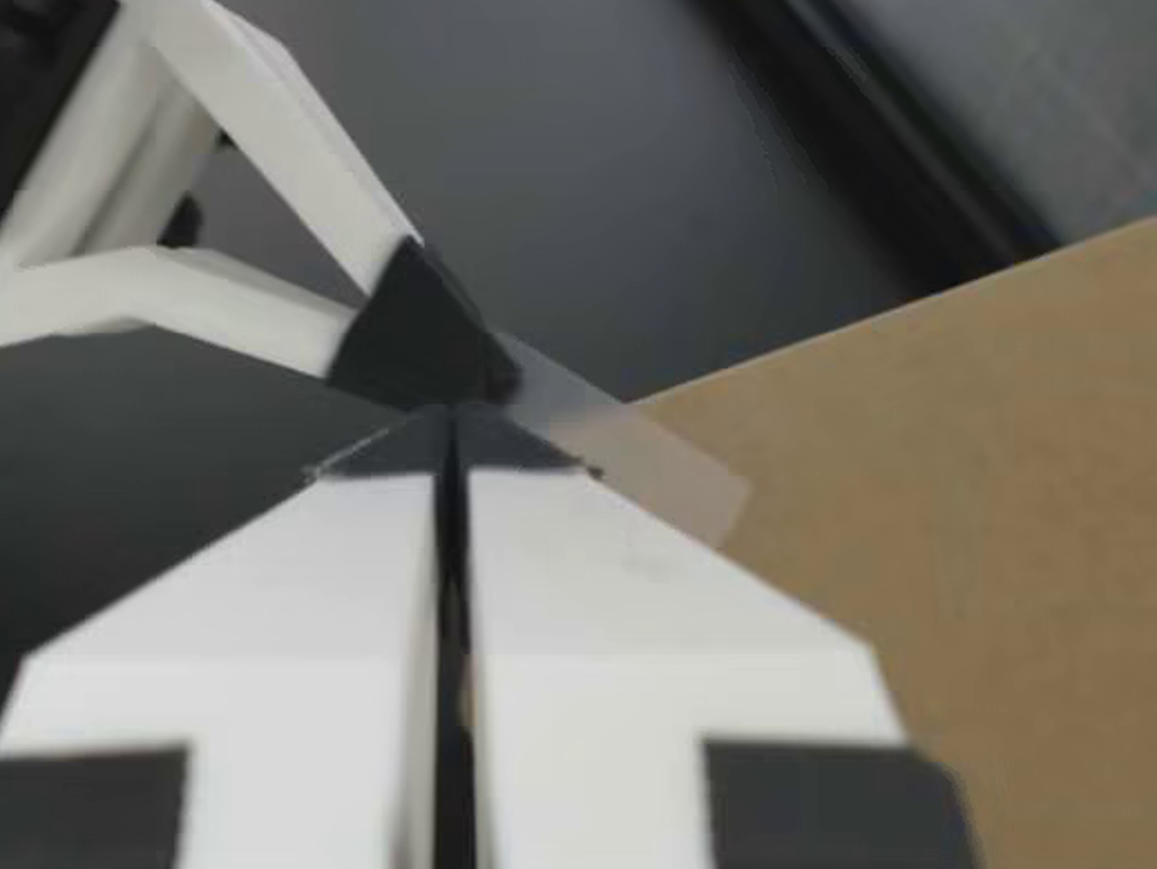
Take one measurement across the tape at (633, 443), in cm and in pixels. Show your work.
Physical size ≈ 4.2 cm
Edge pixels: (521, 383), (739, 520)
Size in pixels = √((739 − 521)² + (520 − 383)²) = 257 px
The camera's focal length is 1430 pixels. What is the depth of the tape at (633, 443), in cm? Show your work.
Depth = focal length × physical size / size in pixels = 1430 × 4.2 / 257 = 23.4 cm
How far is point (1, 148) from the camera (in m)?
0.227
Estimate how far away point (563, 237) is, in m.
0.423
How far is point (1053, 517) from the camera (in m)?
0.238
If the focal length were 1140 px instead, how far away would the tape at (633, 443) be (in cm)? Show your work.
Depth = focal length × physical size / size in pixels = 1140 × 4.2 / 257 = 18.6 cm
